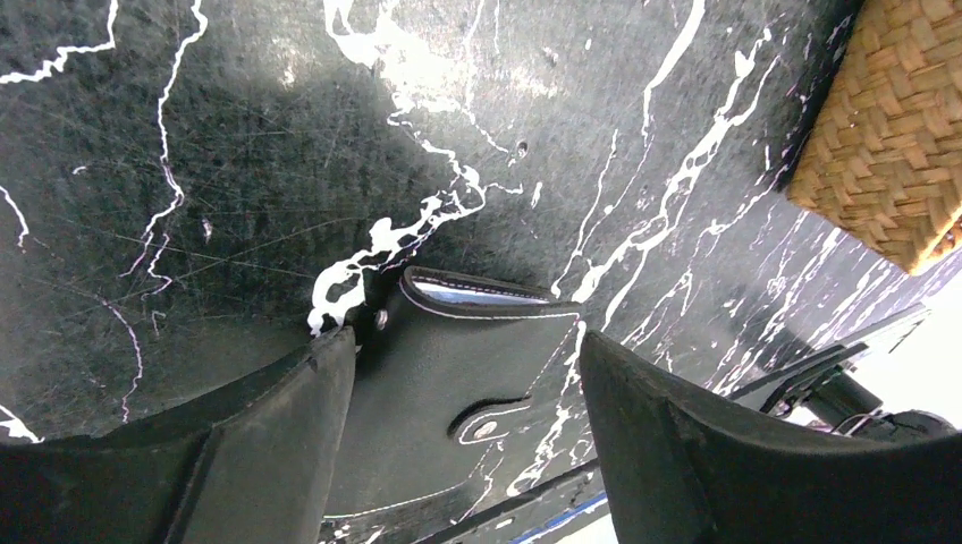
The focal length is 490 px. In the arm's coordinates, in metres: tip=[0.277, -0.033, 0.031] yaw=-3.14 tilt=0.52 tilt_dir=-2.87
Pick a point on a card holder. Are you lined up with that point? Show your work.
Card holder: at (472, 334)
Where the gripper would land: (464, 334)
Offset right in the image ≈ 0.000 m
Offset up in the image ≈ 0.005 m
Image right, in the arm's axes = (cos(yaw), sin(yaw)) = (cos(-3.14), sin(-3.14)) = (-1.000, -0.002)
Image up, in the arm's axes = (-sin(yaw), cos(yaw)) = (0.002, -1.000)
Move = offset right * image right + offset up * image up = 0.000 * (-1.000, -0.002) + 0.005 * (0.002, -1.000) = (0.000, -0.005) m
Goal = tip + move = (0.277, -0.033) + (0.000, -0.005) = (0.277, -0.038) m
Distance to move = sqrt(0.000^2 + (-0.005)^2) = 0.005 m
Lined up (within 0.02 m)? 0.005 < 0.02, so yes
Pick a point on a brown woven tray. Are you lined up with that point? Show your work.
Brown woven tray: at (876, 180)
Where the gripper would land: (464, 334)
Offset right in the image ≈ 0.168 m
Offset up in the image ≈ 0.017 m
Image right, in the arm's axes = (cos(yaw), sin(yaw)) = (cos(-3.14), sin(-3.14)) = (-1.000, -0.002)
Image up, in the arm's axes = (-sin(yaw), cos(yaw)) = (0.002, -1.000)
Move = offset right * image right + offset up * image up = 0.168 * (-1.000, -0.002) + 0.017 * (0.002, -1.000) = (-0.168, -0.017) m
Goal = tip + move = (0.277, -0.033) + (-0.168, -0.017) = (0.109, -0.050) m
Distance to move = sqrt((-0.168)^2 + (-0.017)^2) = 0.169 m
Lined up (within 0.02 m)? 0.169 >= 0.02, so no
